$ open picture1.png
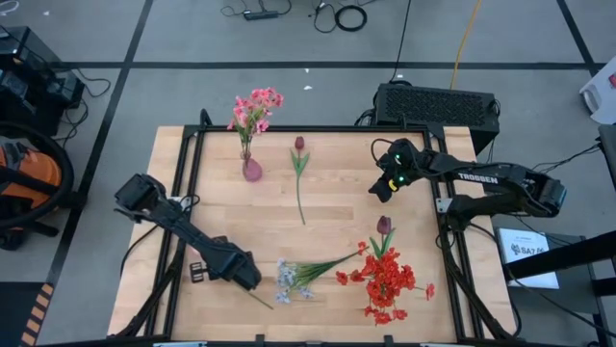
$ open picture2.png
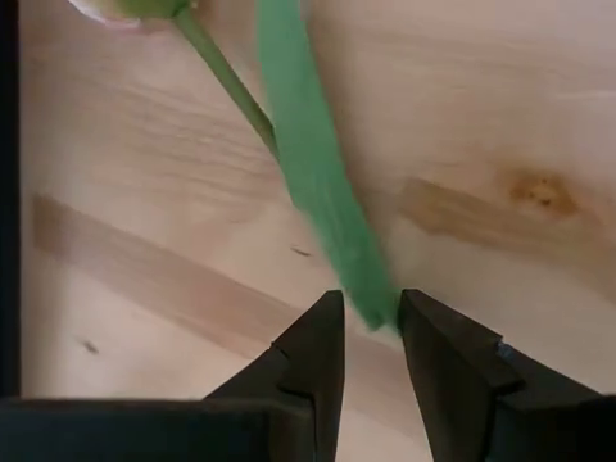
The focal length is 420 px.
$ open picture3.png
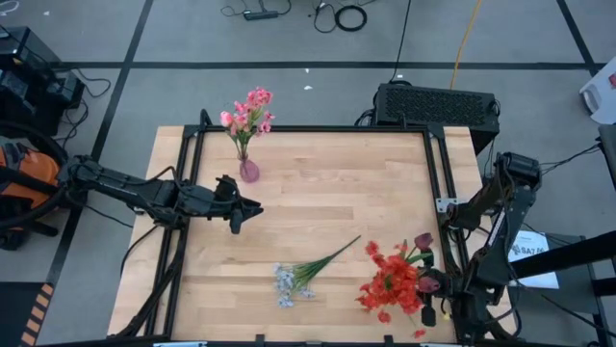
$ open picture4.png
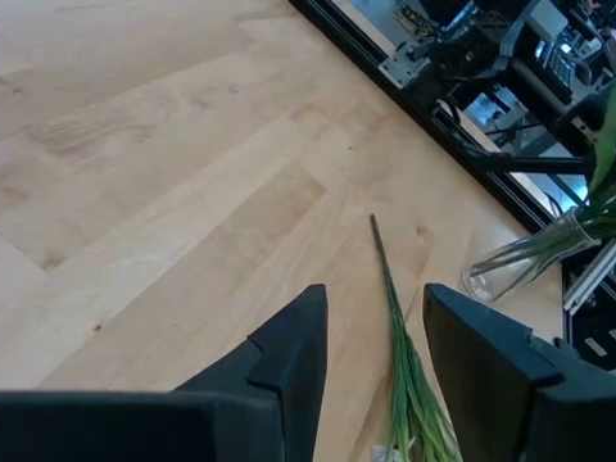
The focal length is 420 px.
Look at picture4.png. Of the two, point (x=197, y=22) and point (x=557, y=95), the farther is point (x=557, y=95).
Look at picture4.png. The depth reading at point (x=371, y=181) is 500 millimetres.
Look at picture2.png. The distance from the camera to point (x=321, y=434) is 65 millimetres.
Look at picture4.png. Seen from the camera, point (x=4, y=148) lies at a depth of 293 millimetres.
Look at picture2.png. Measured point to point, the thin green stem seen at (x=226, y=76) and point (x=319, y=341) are 75 millimetres apart.
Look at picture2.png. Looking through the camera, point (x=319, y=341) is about 72 millimetres away.
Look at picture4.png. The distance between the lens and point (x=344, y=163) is 491 millimetres.
